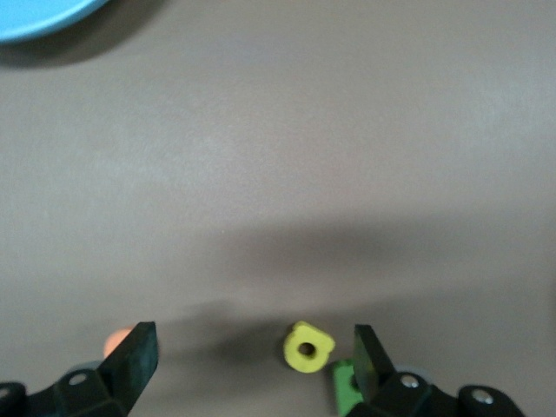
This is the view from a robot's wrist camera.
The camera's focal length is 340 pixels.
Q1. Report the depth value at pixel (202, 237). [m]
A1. Approx. 0.19 metres

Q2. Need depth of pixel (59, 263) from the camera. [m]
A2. Approx. 0.19 metres

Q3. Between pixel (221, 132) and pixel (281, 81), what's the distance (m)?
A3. Approx. 0.04 metres

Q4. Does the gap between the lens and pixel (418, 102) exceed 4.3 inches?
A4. Yes

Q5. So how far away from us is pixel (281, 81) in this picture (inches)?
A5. Approx. 8 inches

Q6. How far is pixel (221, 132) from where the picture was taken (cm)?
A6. Approx. 19 centimetres

